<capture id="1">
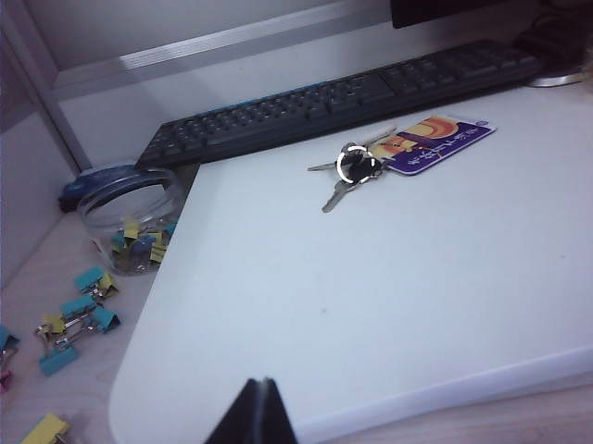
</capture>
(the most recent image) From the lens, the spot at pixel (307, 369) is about 0.21 m away.
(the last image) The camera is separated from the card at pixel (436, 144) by 0.37 m.
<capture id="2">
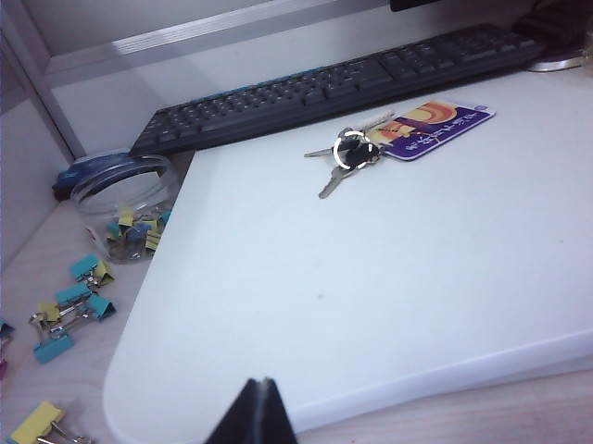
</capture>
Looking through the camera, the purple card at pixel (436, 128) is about 0.36 m away.
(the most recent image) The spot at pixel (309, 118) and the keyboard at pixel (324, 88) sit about 0.04 m from each other.
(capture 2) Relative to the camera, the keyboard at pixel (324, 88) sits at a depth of 0.46 m.
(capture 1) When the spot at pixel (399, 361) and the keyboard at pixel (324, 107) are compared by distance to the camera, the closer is the spot at pixel (399, 361).
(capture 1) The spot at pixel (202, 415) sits 0.20 m from the camera.
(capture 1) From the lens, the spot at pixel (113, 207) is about 0.42 m away.
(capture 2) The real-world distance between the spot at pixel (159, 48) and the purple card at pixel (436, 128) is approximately 0.37 m.
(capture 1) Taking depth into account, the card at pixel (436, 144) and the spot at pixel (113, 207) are 0.31 m apart.
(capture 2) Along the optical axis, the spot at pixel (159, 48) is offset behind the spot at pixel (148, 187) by 0.15 m.
